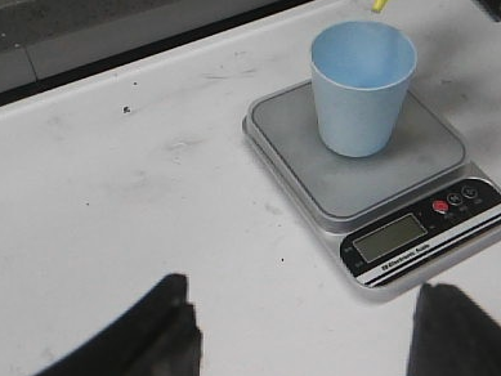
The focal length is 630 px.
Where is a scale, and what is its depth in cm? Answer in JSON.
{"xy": [399, 213], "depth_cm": 47.7}
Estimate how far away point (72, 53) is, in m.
0.584
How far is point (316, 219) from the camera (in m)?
0.470
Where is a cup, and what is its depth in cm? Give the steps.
Pixel: (362, 61)
Edge pixels: (363, 21), (363, 156)
Span in pixels = 156 − 21 = 135 px
Real span ≈ 10.1 cm
Depth = focal length × real span ÷ span in pixels = 630 × 10.1 ÷ 135 = 47.1 cm
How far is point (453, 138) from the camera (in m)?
0.511
